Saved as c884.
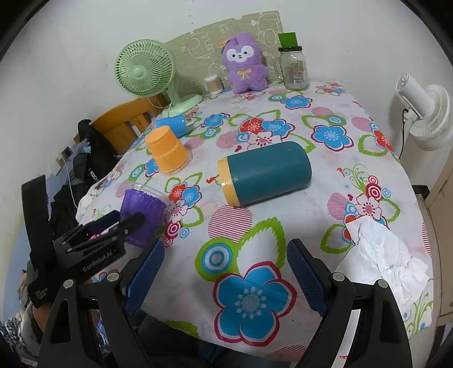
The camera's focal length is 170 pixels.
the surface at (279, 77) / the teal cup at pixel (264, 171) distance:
53.8 centimeters
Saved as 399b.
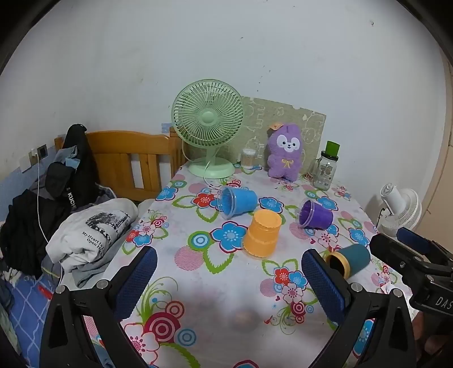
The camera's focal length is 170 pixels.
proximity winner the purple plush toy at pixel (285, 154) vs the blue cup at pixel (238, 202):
the blue cup
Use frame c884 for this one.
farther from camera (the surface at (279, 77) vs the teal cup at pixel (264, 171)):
the surface at (279, 77)
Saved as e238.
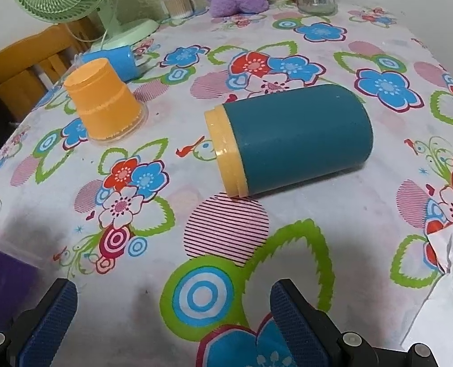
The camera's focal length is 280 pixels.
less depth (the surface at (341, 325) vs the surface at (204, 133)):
the surface at (341, 325)
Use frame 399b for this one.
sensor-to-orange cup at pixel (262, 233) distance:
29.5 centimeters
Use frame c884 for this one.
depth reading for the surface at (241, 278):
16.9 centimeters
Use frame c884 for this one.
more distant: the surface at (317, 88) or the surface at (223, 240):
the surface at (317, 88)
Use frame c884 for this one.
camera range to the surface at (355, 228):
15.4 centimeters
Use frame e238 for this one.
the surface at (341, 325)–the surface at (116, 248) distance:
16.2 centimeters
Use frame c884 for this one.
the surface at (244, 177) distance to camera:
19.0 centimeters
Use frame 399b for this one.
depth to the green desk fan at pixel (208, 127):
46.4 centimeters
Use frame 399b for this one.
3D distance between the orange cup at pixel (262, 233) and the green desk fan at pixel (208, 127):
33.0 centimeters
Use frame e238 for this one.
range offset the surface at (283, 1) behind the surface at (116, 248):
31.4 centimeters
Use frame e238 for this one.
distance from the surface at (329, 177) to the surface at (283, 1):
50.3 centimeters
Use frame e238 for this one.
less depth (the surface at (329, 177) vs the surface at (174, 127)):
the surface at (329, 177)
